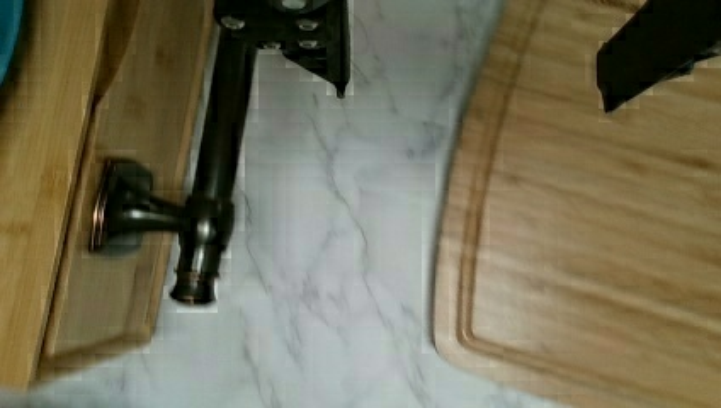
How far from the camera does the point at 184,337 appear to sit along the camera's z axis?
36.2cm

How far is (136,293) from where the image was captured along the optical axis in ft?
1.053

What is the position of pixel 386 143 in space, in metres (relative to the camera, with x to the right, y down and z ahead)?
(0.013, -0.039, 0.368)

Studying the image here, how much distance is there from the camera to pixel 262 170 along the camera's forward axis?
0.371 metres

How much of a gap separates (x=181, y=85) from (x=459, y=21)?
0.195 metres

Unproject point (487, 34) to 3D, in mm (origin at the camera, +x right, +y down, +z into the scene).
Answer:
(83, -115, 369)

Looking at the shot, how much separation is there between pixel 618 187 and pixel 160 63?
293mm

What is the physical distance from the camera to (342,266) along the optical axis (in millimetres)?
362

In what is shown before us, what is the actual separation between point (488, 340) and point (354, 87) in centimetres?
19.5

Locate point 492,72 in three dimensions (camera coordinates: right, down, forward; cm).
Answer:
(8.2, -8.4, 35.0)

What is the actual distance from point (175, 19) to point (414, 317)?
0.797 ft

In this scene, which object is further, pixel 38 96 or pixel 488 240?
pixel 488 240

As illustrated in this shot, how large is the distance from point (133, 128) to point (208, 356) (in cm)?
16.5

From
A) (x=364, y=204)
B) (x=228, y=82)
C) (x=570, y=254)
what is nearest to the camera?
(x=228, y=82)

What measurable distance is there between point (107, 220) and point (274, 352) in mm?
151

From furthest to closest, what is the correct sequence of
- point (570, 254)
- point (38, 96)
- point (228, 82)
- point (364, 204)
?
point (364, 204), point (570, 254), point (228, 82), point (38, 96)

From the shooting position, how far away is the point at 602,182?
1.119 ft

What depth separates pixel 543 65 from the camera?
1.146ft

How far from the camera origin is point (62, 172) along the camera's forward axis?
24.3cm

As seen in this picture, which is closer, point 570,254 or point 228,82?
point 228,82

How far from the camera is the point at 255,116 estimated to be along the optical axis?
374mm

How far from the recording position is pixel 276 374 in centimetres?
35.8

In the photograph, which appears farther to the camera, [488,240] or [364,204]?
[364,204]
